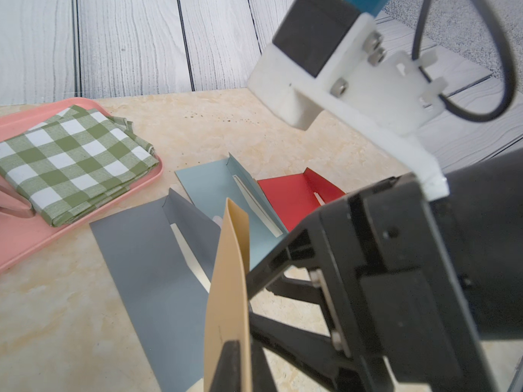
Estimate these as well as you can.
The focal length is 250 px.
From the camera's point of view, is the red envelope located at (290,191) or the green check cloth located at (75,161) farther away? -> red envelope
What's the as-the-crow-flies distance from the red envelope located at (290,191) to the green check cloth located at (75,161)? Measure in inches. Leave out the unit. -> 13.4
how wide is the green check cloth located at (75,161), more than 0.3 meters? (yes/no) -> no
